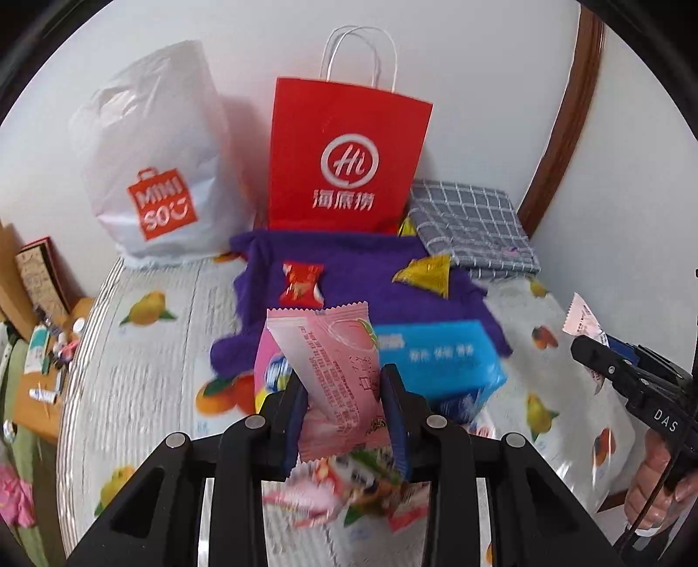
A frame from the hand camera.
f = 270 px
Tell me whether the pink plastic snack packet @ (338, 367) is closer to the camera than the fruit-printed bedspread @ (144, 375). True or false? true
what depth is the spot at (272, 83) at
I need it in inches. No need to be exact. Its depth is about 12in.
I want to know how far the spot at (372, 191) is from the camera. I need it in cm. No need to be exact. The depth is 39cm.
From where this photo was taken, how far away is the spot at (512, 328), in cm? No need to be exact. 39cm or so.
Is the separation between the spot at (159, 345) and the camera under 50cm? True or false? true
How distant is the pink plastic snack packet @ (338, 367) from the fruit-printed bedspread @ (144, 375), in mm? Approximately 257mm.
